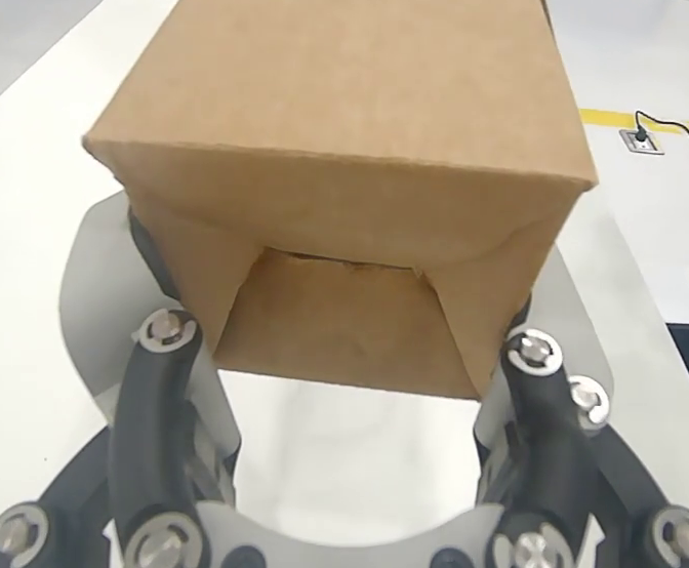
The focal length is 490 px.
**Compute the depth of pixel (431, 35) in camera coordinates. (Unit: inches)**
Maybe 3.6 inches.

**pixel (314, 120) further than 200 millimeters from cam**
nope

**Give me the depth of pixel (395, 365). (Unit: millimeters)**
121 millimeters, roughly.

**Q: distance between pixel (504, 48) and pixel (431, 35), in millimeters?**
About 14 millimeters.

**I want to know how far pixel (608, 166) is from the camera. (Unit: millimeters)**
1490 millimeters or so.

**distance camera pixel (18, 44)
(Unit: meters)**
Close to 1.731 meters.

